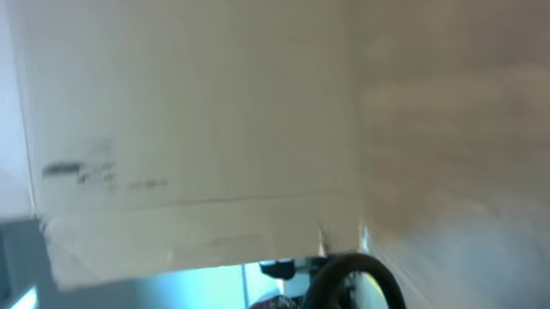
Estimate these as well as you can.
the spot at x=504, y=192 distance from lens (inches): 17.3
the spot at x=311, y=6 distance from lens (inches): 35.2
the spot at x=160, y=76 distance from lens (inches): 34.5
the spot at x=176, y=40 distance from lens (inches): 34.4
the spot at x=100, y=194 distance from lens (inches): 34.6
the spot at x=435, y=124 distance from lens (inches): 23.1
